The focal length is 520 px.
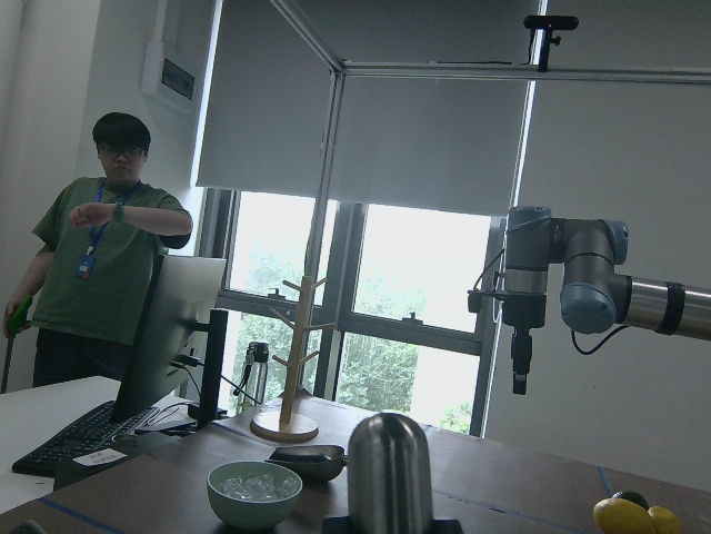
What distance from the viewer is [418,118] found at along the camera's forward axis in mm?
2494

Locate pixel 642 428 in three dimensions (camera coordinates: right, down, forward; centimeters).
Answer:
(113.2, 62.6, 203.5)

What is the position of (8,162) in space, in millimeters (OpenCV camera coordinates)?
(-1480, -456, 2190)

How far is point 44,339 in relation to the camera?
1864 mm

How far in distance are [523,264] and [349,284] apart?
79.49 inches

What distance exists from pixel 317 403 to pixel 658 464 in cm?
148.3

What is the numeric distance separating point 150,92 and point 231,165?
547 mm

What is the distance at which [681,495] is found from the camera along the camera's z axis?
107.9 centimetres

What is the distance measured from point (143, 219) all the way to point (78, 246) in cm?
27.8

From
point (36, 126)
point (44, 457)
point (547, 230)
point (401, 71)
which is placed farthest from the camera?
point (36, 126)

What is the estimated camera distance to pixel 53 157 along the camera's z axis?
214.0cm

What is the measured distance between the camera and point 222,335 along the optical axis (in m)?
1.183

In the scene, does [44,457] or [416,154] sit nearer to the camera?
[44,457]

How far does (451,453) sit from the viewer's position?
1.153 meters

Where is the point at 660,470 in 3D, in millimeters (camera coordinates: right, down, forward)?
(1190, 781, 2011)

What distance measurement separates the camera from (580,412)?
2112mm

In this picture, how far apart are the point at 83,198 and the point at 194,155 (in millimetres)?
1033

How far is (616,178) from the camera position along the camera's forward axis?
2.132 metres

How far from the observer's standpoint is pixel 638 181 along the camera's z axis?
2107mm

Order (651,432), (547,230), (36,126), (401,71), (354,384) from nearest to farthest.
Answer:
(547,230) → (401,71) → (651,432) → (36,126) → (354,384)

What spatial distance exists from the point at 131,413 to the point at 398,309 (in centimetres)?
192.4

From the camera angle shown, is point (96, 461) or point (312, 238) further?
point (312, 238)

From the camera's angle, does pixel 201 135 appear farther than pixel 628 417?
Yes
